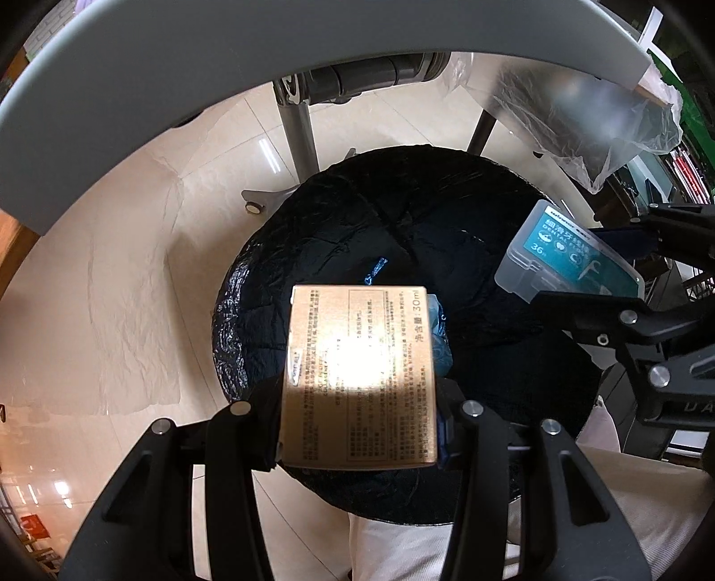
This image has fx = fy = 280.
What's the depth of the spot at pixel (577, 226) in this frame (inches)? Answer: Roughly 4.1 in.
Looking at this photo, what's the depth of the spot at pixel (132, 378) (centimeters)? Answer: Roughly 25.6 cm.
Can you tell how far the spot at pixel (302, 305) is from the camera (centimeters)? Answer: Roughly 8.3 cm.
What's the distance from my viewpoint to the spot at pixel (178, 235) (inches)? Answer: Roughly 35.9 in.
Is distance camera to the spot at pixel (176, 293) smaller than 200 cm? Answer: Yes.
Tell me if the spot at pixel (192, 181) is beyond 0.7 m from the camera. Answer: Yes.
